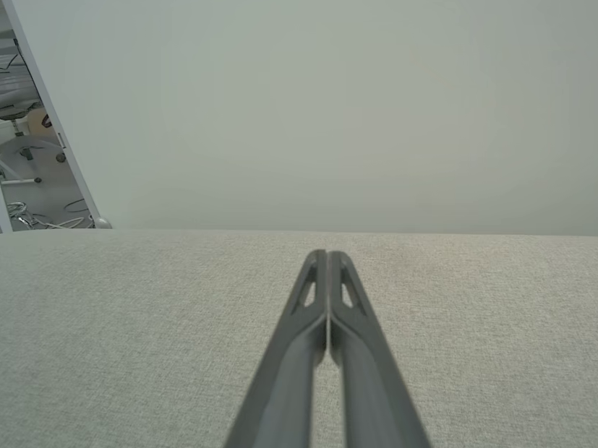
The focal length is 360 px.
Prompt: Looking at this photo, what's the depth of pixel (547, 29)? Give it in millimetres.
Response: Pixel (547, 29) sits about 445 mm away.

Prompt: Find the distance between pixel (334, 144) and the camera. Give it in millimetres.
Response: Around 618 mm.

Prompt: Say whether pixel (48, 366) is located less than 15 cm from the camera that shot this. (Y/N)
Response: N

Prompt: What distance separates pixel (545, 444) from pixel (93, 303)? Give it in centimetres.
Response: I get 39.2 cm.

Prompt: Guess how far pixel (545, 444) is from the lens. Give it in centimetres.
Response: About 19.3 cm.

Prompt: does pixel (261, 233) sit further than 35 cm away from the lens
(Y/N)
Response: Y

